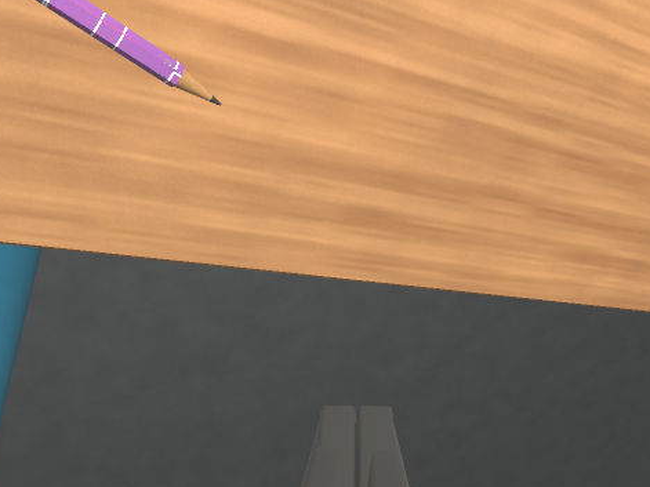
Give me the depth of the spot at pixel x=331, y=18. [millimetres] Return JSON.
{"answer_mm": 193}
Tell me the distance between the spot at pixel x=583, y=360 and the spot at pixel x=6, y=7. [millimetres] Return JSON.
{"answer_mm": 1687}
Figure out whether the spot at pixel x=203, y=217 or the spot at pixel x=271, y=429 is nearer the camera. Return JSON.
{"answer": "spot at pixel x=203, y=217"}
